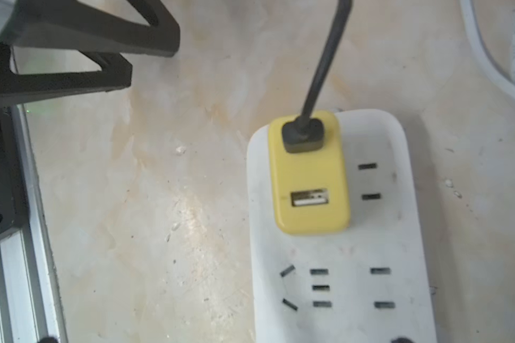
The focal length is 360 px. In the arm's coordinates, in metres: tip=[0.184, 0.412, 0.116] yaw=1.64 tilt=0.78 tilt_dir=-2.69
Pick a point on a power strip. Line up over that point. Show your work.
Power strip: pixel (334, 298)
Going straight down, the gripper lands at: (284, 294)
Offset right in the image ≈ 0.023 m
Offset up in the image ≈ -0.001 m
Image right, in the arm's axes = (cos(yaw), sin(yaw)) = (cos(1.64), sin(1.64)) = (-0.069, 0.998)
Image up, in the arm's axes = (-sin(yaw), cos(yaw)) = (-0.998, -0.069)
Move = offset right × image right + offset up × image up = 0.023 × (-0.069, 0.998) + (-0.001) × (-0.998, -0.069) = (-0.001, 0.023) m
Target = tip + move = (0.184, 0.412) + (-0.001, 0.023) = (0.183, 0.435) m
Length of the move = √((-0.001)² + 0.023²) = 0.023 m
Lined up to begin with (within 0.02 m)? 0.023 ≥ 0.02, so no
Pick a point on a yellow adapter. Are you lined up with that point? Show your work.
Yellow adapter: pixel (309, 183)
Going straight down, the gripper lands at: (284, 294)
Offset right in the image ≈ 0.020 m
Offset up in the image ≈ 0.041 m
Image right, in the arm's axes = (cos(yaw), sin(yaw)) = (cos(1.64), sin(1.64)) = (-0.069, 0.998)
Image up, in the arm's axes = (-sin(yaw), cos(yaw)) = (-0.998, -0.069)
Move = offset right × image right + offset up × image up = 0.020 × (-0.069, 0.998) + 0.041 × (-0.998, -0.069) = (-0.042, 0.017) m
Target = tip + move = (0.184, 0.412) + (-0.042, 0.017) = (0.142, 0.429) m
Length of the move = √((-0.042)² + 0.017²) = 0.045 m
Lined up (within 0.02 m)? 0.045 ≥ 0.02, so no
